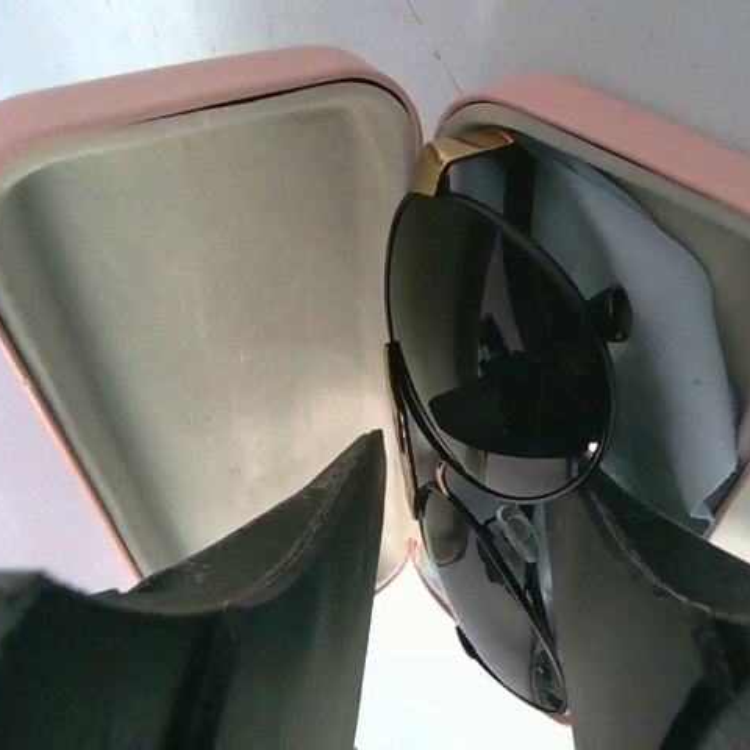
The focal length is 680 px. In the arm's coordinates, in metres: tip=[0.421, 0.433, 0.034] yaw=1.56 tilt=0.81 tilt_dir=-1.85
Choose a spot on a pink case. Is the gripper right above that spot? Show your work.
Pink case: pixel (58, 117)
Where the gripper would land: (464, 451)
Error right in the image ≈ -0.020 m
Error up in the image ≈ 0.080 m
Image right, in the arm's axes = (cos(yaw), sin(yaw)) = (cos(1.56), sin(1.56)) = (0.011, 1.000)
Image up, in the arm's axes = (-sin(yaw), cos(yaw)) = (-1.000, 0.011)
Move = error right × image right + error up × image up = -0.020 × (0.011, 1.000) + 0.080 × (-1.000, 0.011) = (-0.080, -0.019) m
New position = tip + move = (0.421, 0.433) + (-0.080, -0.019) = (0.341, 0.414) m
Length of the move = √((-0.080)² + (-0.019)²) = 0.082 m
Lined up (within 0.02 m)? 0.082 ≥ 0.02, so no
